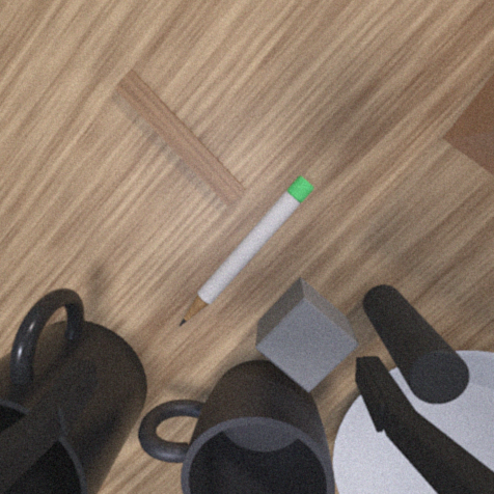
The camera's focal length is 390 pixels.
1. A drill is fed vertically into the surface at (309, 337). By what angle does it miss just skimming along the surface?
90°.
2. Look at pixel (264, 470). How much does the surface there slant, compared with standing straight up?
7°.
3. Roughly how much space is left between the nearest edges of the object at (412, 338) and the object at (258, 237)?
65 millimetres.
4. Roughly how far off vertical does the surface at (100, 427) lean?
0°.
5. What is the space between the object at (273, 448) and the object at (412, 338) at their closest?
52 millimetres.
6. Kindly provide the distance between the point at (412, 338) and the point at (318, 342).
51 millimetres.
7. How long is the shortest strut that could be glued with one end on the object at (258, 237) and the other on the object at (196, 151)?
18 millimetres.
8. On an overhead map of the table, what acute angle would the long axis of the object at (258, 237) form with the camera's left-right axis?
50°.
